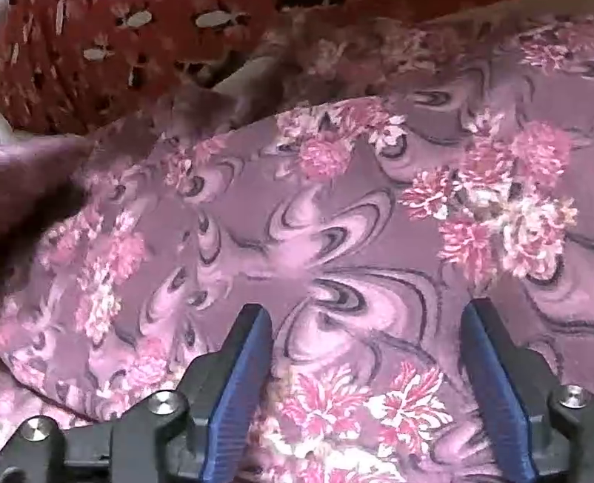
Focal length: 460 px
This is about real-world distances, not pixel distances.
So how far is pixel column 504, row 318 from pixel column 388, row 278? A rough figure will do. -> ~3 centimeters
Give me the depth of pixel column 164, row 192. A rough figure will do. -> ~21 centimeters
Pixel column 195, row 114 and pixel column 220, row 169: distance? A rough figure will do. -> ~6 centimeters
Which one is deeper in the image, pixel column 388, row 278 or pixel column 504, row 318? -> pixel column 388, row 278
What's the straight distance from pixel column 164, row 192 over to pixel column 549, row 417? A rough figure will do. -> ~18 centimeters
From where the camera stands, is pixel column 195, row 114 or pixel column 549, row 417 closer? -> pixel column 549, row 417
